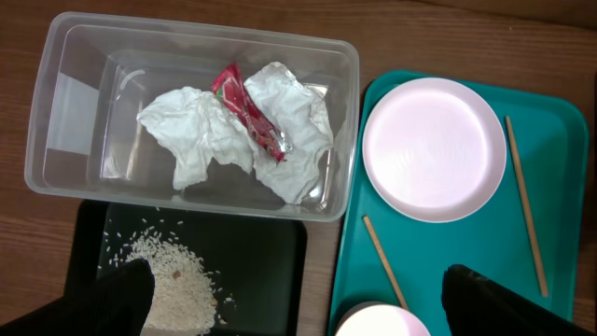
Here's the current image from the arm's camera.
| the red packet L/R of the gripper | left |
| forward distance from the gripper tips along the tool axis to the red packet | 28.6 centimeters |
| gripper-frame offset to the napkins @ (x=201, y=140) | 12.2 centimeters to the left, 6.2 centimeters down, 28.4 centimeters forward |
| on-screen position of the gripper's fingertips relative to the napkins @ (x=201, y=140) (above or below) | below |
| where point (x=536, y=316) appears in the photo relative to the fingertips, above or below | below |
